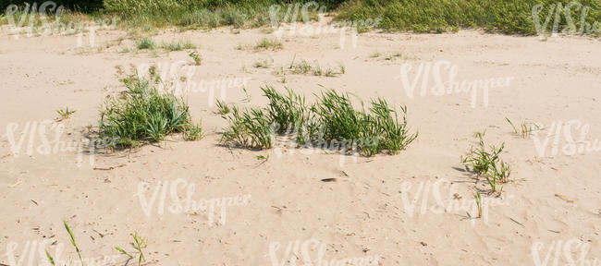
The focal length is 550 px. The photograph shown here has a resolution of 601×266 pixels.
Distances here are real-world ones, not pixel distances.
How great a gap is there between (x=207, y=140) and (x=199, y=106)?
1096 millimetres

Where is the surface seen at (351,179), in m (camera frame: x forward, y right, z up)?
(4.61, 0.43, -0.39)

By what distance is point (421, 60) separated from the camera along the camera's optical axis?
29.3 ft

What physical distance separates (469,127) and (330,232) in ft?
8.52

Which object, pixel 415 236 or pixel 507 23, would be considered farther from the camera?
pixel 507 23

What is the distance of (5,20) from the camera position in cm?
1454

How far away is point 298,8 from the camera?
46.2 feet

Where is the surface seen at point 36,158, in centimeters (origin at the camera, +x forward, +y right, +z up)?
(514, -249, -24)

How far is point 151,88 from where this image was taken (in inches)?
256

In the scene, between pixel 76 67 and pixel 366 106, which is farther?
pixel 76 67

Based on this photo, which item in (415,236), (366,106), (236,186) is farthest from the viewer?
(366,106)

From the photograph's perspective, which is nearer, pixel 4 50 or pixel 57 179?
pixel 57 179

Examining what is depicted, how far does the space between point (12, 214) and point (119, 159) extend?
1146mm

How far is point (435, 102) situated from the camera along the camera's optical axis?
266 inches

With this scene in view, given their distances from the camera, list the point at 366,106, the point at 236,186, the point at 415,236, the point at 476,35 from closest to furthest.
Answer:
the point at 415,236, the point at 236,186, the point at 366,106, the point at 476,35

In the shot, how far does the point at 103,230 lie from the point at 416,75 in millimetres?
5332

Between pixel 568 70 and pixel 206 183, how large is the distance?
5810mm

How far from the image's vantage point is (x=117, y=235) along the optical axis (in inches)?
150

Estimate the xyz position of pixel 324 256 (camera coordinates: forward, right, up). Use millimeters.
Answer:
(3598, 156, -814)

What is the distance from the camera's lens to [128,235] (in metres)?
3.81

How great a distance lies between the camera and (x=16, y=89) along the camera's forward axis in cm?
736

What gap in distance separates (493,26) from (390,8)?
96.4 inches

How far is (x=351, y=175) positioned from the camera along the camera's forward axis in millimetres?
4699
